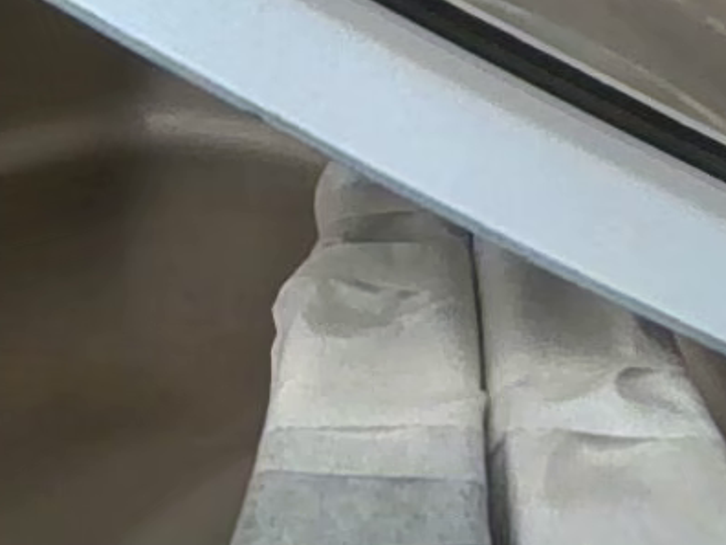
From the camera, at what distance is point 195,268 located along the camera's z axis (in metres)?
0.38

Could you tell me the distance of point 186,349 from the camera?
35.7cm

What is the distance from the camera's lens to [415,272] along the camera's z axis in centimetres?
10.1

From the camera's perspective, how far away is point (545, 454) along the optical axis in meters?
0.08

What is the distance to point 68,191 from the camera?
1.238ft

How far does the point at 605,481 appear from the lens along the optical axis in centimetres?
8.3

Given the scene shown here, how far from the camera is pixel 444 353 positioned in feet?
0.30

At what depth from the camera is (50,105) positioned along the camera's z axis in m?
0.38

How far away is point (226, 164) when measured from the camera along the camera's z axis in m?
0.40
